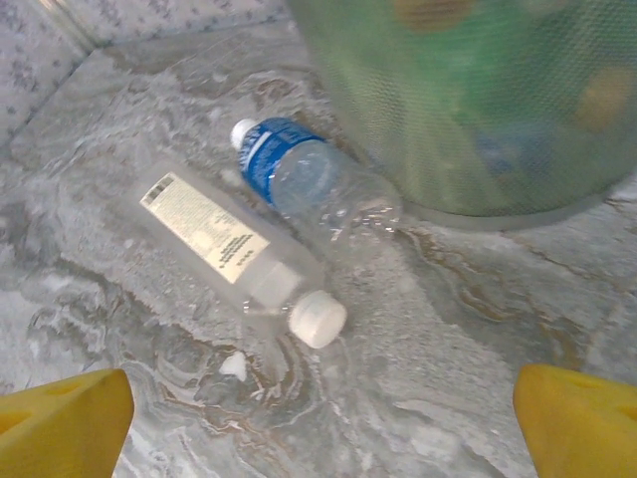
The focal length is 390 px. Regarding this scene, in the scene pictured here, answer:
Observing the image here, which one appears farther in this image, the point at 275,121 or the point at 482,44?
the point at 275,121

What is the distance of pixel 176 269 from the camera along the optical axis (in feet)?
1.069

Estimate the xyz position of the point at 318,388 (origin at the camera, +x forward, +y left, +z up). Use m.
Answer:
(0.235, 0.001, -0.090)

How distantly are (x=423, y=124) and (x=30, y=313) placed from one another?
38.1 centimetres

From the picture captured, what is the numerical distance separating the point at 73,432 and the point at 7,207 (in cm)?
52.7

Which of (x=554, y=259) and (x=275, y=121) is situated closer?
(x=554, y=259)

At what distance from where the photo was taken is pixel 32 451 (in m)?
0.064

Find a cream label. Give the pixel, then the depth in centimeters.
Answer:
(233, 243), 24.0 centimeters

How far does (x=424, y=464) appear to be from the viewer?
197 millimetres

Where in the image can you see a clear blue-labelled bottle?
[309, 180]

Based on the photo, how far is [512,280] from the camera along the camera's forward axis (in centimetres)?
23.2

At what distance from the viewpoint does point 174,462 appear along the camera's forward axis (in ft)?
0.783

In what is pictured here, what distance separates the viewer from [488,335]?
220mm

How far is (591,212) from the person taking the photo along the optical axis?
9.34 inches

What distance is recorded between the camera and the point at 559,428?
0.078 m

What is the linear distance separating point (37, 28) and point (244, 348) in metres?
0.688

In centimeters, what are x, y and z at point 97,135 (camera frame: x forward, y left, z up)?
(49.4, 28.6, 13.3)

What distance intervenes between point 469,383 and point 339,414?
7.4 centimetres

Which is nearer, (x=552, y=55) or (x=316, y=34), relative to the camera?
(x=552, y=55)
